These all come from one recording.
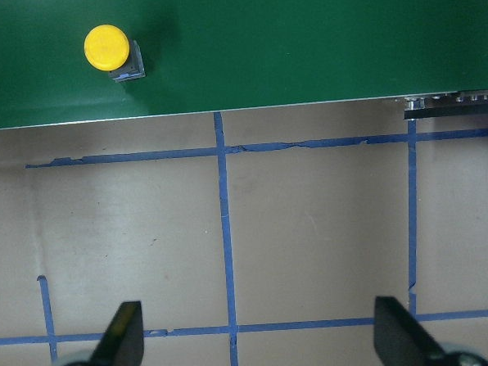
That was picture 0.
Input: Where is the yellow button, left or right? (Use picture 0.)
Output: left
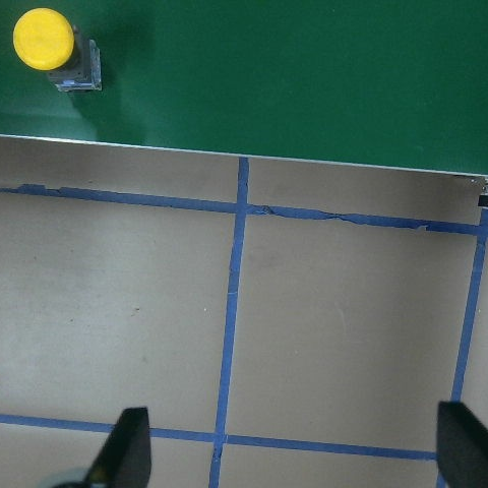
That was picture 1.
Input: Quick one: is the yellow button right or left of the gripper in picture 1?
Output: left
